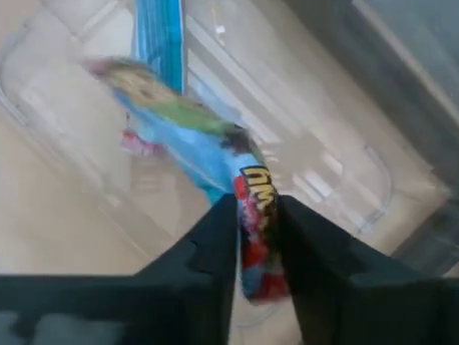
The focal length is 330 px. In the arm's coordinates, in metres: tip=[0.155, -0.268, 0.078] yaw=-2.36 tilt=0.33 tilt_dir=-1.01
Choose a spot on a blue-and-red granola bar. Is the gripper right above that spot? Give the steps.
Blue-and-red granola bar: at (245, 210)
Spot straight below the gripper: (257, 218)
Offset right in the image: about -0.006 m
Offset up in the image: about 0.004 m
Image right, in the arm's axes = (cos(yaw), sin(yaw)) = (cos(-2.36), sin(-2.36)) = (-0.710, -0.704)
Image up, in the arm's axes = (-sin(yaw), cos(yaw)) = (0.704, -0.710)
Move = offset right * image right + offset up * image up = -0.006 * (-0.710, -0.704) + 0.004 * (0.704, -0.710) = (0.007, 0.001) m
Goal = tip + move = (0.155, -0.268) + (0.007, 0.001) = (0.162, -0.267) m
Length of the move = sqrt(0.007^2 + 0.001^2) = 0.007 m
Lined up (within 0.02 m)? 0.007 < 0.02, so yes
